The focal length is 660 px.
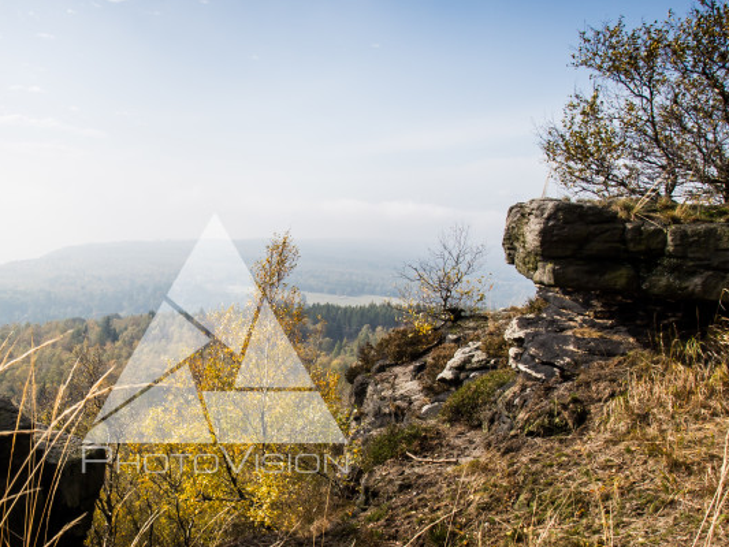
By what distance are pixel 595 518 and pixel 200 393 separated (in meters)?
13.3

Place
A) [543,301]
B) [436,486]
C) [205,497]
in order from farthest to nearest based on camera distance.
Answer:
1. [205,497]
2. [543,301]
3. [436,486]

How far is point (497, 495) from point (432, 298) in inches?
408

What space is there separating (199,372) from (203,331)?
2221 mm

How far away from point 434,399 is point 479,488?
4874 mm

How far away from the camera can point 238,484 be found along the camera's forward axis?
51.9ft

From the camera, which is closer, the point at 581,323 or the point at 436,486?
the point at 436,486

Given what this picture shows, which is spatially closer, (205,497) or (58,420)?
(58,420)

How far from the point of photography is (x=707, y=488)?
569 centimetres

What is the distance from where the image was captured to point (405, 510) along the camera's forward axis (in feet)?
23.4

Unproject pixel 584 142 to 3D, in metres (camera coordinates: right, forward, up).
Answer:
(3.77, 13.45, 2.25)

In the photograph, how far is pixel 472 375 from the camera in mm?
11627

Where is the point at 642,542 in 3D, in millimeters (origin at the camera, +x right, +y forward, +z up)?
(1974, 5231, -2008)

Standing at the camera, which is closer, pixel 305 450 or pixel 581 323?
pixel 581 323

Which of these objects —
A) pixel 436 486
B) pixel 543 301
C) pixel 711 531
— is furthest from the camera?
pixel 543 301

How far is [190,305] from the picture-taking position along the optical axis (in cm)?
2185

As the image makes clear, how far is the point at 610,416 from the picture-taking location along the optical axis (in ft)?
25.8

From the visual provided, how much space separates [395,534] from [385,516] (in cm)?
64

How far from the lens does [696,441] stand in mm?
6581

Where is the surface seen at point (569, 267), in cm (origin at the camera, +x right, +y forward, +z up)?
(249, 925, 1)

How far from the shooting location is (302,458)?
1707cm

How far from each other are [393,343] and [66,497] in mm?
8051

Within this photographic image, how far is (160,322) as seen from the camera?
22.2 m
